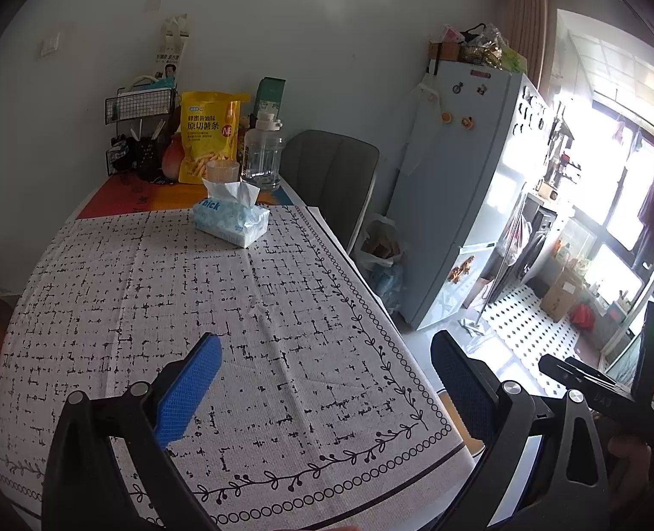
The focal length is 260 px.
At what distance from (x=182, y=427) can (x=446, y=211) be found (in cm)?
126.8

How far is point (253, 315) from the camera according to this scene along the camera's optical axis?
1.202ft

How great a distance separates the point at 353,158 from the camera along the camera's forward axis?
0.937 meters

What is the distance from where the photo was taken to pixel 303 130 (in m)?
1.044

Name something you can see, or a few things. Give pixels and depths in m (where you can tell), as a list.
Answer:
- wire rack (139, 128)
- black-and-white patterned cloth (163, 295): 0.349 m
- clear water jug (263, 158)
- tissue pack (231, 218): 0.478 m
- yellow snack bag (210, 141): 0.652 m

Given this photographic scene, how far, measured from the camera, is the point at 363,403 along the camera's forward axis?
0.945 ft

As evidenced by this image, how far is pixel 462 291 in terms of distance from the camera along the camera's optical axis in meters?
1.421

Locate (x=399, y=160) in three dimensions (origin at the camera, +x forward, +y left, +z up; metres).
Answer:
(1.317, -0.397, 0.572)

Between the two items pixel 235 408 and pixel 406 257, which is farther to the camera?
pixel 406 257

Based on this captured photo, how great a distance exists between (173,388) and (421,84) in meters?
1.437

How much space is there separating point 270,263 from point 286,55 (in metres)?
0.899

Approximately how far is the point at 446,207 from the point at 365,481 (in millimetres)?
1175

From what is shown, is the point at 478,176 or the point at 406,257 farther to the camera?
the point at 406,257

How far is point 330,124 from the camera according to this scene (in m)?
1.070

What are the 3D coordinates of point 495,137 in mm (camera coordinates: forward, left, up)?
(832, -702, 529)

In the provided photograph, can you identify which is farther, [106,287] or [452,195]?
[452,195]

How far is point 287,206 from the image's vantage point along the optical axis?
0.684 m

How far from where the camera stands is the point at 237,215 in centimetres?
47.9
